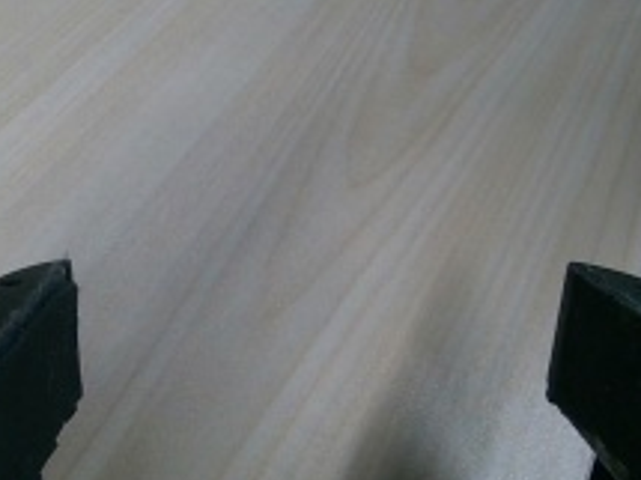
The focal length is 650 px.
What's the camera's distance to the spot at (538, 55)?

It's 19.3 cm away.

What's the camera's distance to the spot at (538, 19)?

It's 20.2 cm away.

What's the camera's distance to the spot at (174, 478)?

It's 11.6 cm away.

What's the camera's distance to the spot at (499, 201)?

It's 16.2 cm away.

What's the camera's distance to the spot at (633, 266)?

It's 15.8 cm away.

